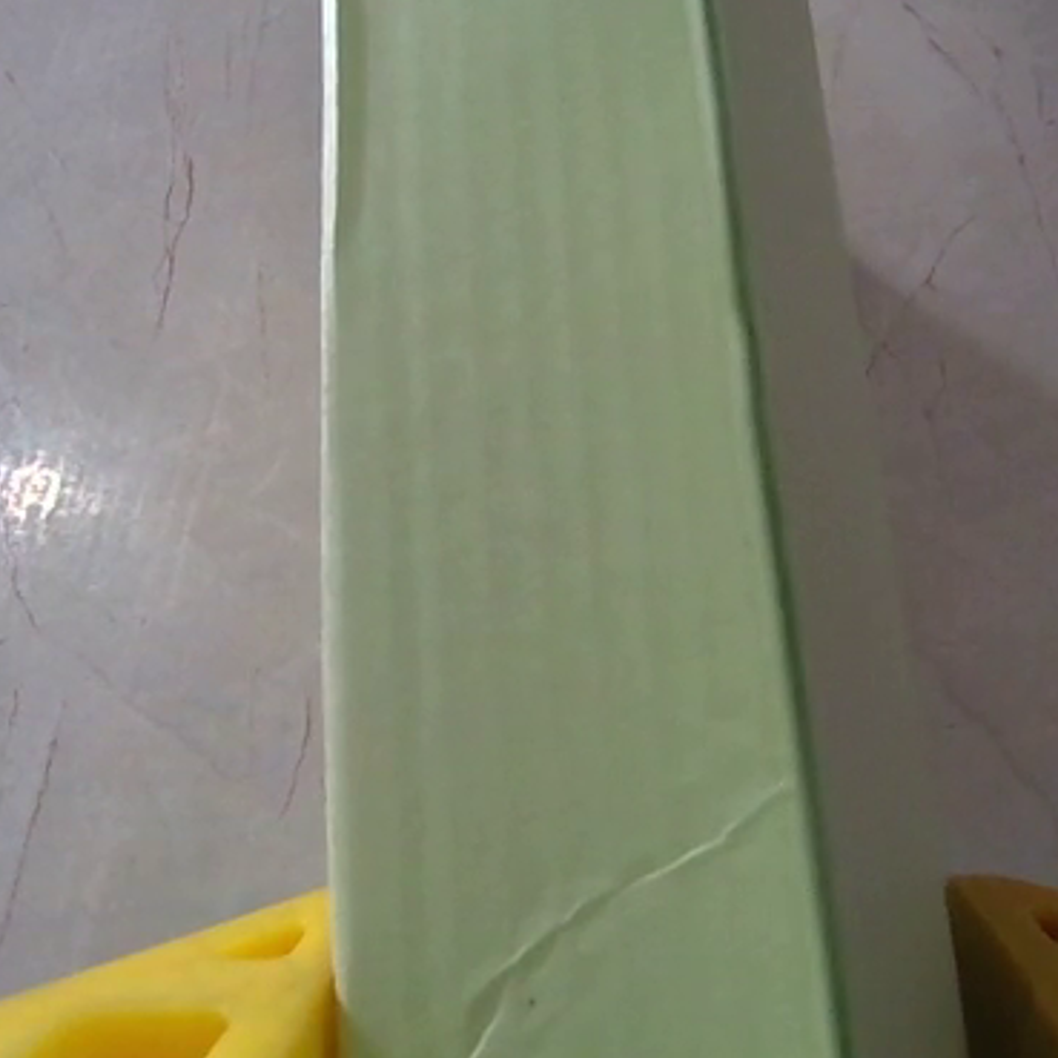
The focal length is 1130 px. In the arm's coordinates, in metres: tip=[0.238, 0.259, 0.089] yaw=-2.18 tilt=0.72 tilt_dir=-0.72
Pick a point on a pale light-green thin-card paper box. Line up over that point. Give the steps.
Pale light-green thin-card paper box: pixel (646, 970)
Going straight down, the gripper lands at: (672, 947)
Error right in the image ≈ -0.004 m
Error up in the image ≈ 0.002 m
Image right, in the arm's axes = (cos(yaw), sin(yaw)) = (cos(-2.18), sin(-2.18)) = (-0.572, -0.820)
Image up, in the arm's axes = (-sin(yaw), cos(yaw)) = (0.820, -0.572)
Move = error right · image right + error up · image up = -0.004 · (-0.572, -0.820) + 0.002 · (0.820, -0.572) = (0.004, 0.002) m
Target = tip + move = (0.238, 0.259) + (0.004, 0.002) = (0.242, 0.261) m
Length of the move = √(0.004² + 0.002²) = 0.004 m
Already lined up (within 0.02 m)? 0.004 < 0.02, so yes
